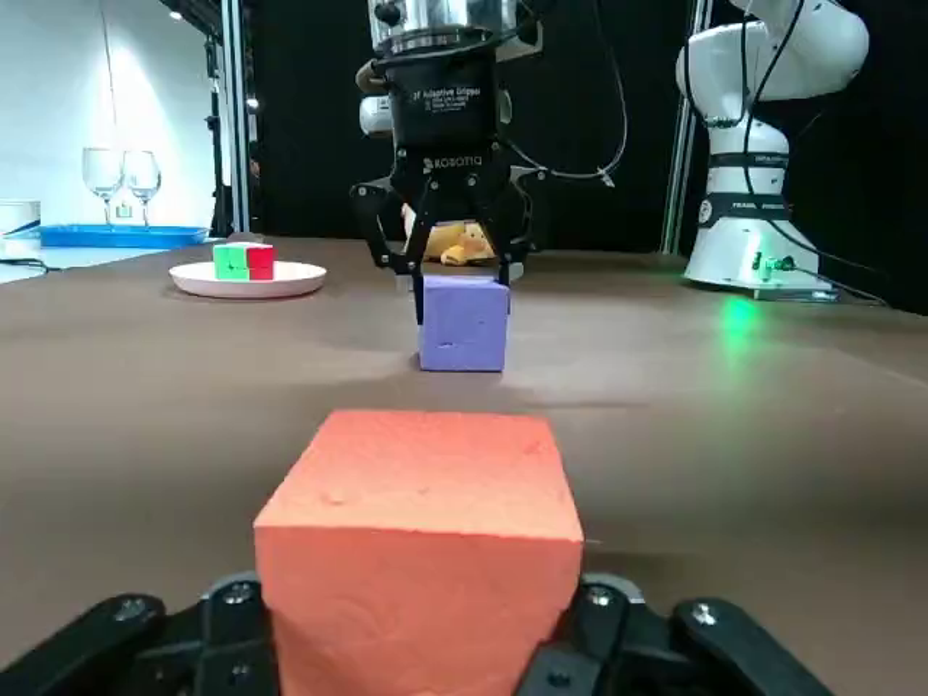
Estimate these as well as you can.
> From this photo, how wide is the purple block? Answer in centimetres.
6.5 cm
